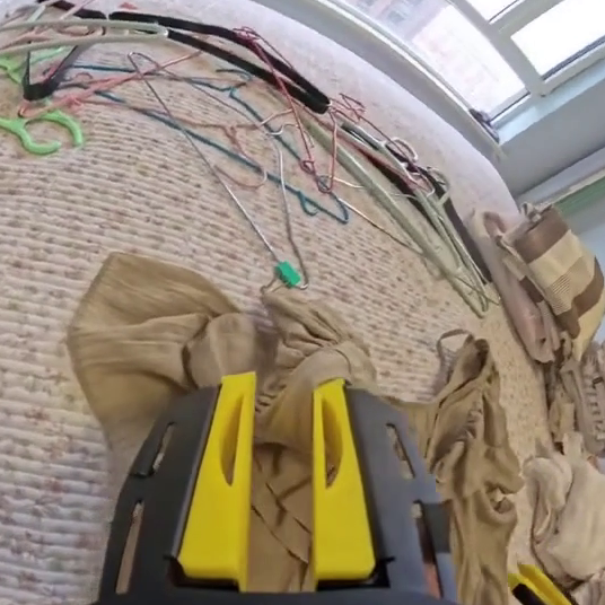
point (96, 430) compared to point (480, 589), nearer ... point (96, 430)
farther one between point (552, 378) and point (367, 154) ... point (552, 378)
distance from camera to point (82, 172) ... 0.254 m
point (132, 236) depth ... 0.257 m
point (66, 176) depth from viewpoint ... 0.242 m
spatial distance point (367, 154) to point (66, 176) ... 0.471 m
